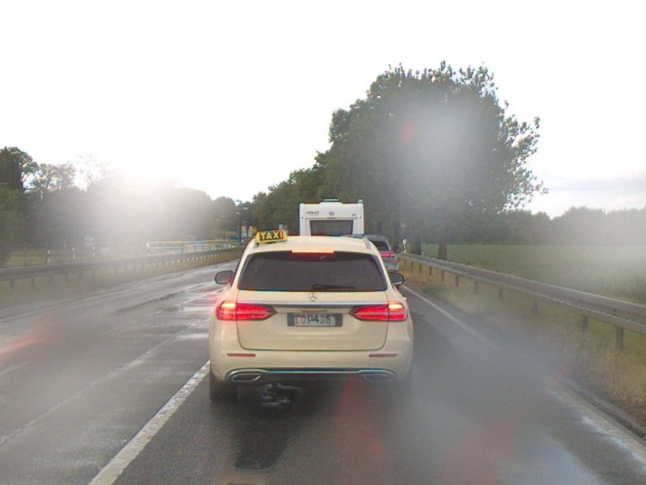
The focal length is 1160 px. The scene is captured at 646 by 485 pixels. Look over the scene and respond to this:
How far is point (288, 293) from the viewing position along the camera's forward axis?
380 inches

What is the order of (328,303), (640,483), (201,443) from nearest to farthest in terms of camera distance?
(640,483)
(201,443)
(328,303)

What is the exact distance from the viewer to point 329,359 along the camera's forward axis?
9.51 m

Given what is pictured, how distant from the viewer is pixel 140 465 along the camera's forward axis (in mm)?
7795

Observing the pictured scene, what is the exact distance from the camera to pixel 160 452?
8402 millimetres

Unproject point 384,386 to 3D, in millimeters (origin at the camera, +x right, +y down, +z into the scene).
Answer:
(507, 1133, 9583)

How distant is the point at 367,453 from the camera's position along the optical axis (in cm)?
946

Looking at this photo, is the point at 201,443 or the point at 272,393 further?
the point at 272,393

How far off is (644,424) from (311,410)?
2.71 meters

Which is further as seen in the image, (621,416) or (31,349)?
(31,349)

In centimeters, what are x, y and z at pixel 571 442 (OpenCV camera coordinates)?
(183, 140, 849)

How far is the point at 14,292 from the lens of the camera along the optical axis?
1220 inches

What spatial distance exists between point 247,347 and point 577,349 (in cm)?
622

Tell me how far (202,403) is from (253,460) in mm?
1220

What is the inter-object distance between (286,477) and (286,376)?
2.55ft

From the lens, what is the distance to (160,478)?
743 cm

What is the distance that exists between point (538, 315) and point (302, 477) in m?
11.0

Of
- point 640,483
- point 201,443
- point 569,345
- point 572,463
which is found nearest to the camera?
point 640,483

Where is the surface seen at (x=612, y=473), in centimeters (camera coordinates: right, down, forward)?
(189, 143, 753)

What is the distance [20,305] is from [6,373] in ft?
47.9

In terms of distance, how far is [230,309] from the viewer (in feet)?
31.8

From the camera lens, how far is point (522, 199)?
63867mm

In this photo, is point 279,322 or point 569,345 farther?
point 569,345
